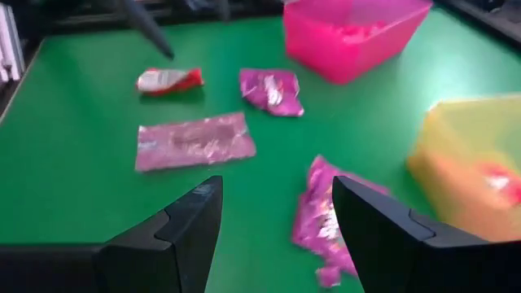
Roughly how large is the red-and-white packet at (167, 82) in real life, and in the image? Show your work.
Physical size ≈ 7.6 cm
Endpoints: (137, 82), (203, 82)
Size in pixels = 203 - 137 = 66 px
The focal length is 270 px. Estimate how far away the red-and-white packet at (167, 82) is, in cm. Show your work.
Depth = focal length * physical size / size in pixels = 270 * 7.6 / 66 = 31.1 cm
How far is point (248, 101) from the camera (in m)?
0.32
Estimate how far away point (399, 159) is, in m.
0.26
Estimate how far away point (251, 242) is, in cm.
20.5
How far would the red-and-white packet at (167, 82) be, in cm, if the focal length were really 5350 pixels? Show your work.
Depth = focal length * physical size / size in pixels = 5350 * 7.6 / 66 = 616.1 cm
